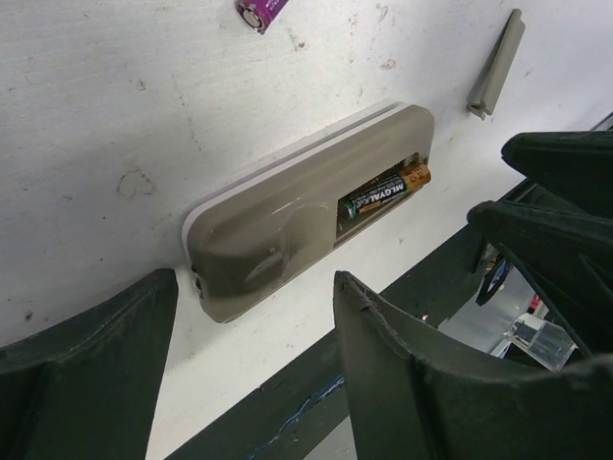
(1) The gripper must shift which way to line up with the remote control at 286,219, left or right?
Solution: Right.
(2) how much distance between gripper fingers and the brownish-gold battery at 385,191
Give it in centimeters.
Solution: About 7.2 centimeters.
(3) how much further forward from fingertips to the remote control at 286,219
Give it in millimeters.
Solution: About 17 millimeters.
